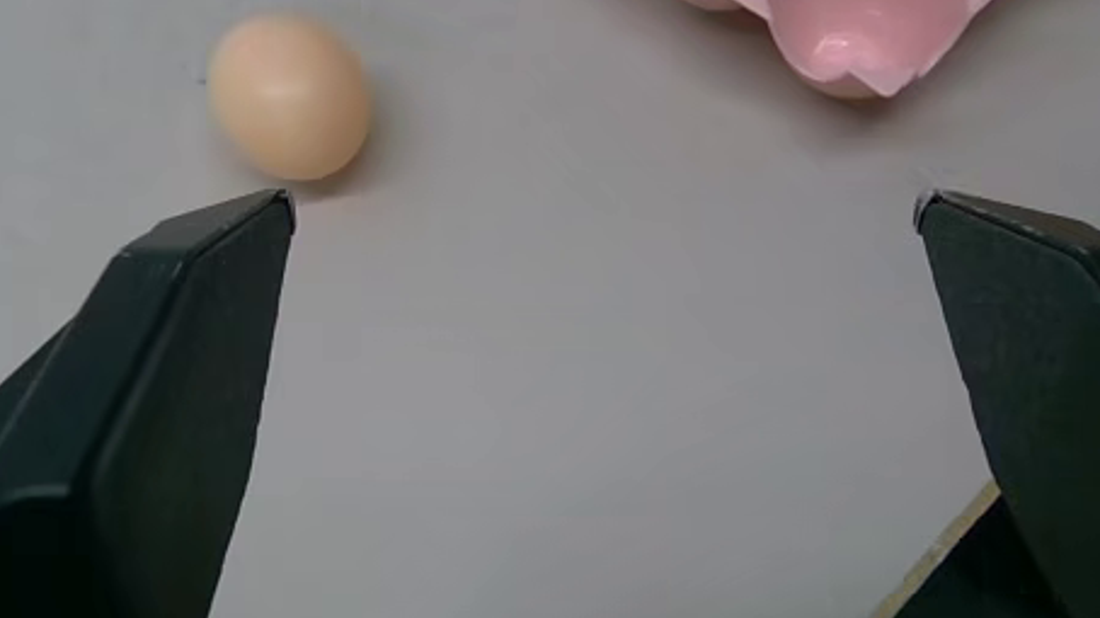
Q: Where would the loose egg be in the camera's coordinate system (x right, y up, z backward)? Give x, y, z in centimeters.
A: -5.3, 1.8, -22.5
